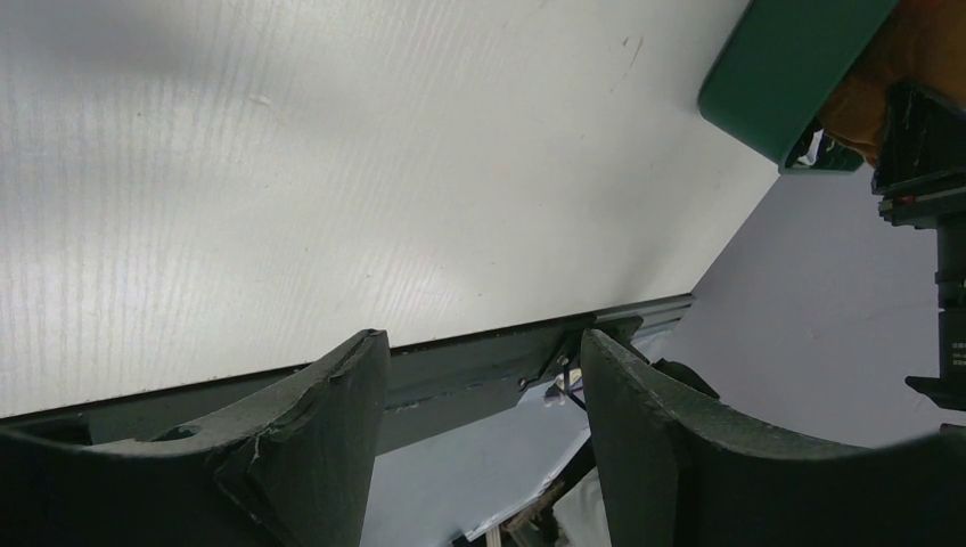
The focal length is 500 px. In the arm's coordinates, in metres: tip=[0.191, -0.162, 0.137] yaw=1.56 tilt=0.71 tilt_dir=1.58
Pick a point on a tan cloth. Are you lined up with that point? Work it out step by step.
Tan cloth: at (917, 46)
Spot straight below the gripper: (306, 147)
Error right in the picture: about 0.375 m
Error up in the picture: about -0.035 m, after correcting for the viewing angle (in raw pixels, the point is above the landing spot)
Picture right, in the arm's axes = (cos(yaw), sin(yaw)) = (cos(1.56), sin(1.56)) = (0.011, 1.000)
Picture up, in the arm's axes = (-sin(yaw), cos(yaw)) = (-1.000, 0.011)
Move = error right * picture right + error up * picture up = 0.375 * (0.011, 1.000) + (-0.035) * (-1.000, 0.011) = (0.039, 0.375) m
New position = tip + move = (0.191, -0.162) + (0.039, 0.375) = (0.230, 0.213) m
Length of the move = sqrt(0.039^2 + 0.375^2) = 0.377 m
Lined up (within 0.02 m)? 0.377 >= 0.02, so no
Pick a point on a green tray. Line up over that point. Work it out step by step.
Green tray: at (796, 45)
Spot straight below the gripper: (306, 147)
Error right in the picture: about 0.324 m
Error up in the picture: about -0.036 m, after correcting for the viewing angle (in raw pixels, the point is above the landing spot)
Picture right, in the arm's axes = (cos(yaw), sin(yaw)) = (cos(1.56), sin(1.56)) = (0.011, 1.000)
Picture up, in the arm's axes = (-sin(yaw), cos(yaw)) = (-1.000, 0.011)
Move = error right * picture right + error up * picture up = 0.324 * (0.011, 1.000) + (-0.036) * (-1.000, 0.011) = (0.040, 0.324) m
New position = tip + move = (0.191, -0.162) + (0.040, 0.324) = (0.231, 0.162) m
Length of the move = sqrt(0.040^2 + 0.324^2) = 0.326 m
Lined up before moving (within 0.02 m)? 0.326 >= 0.02, so no
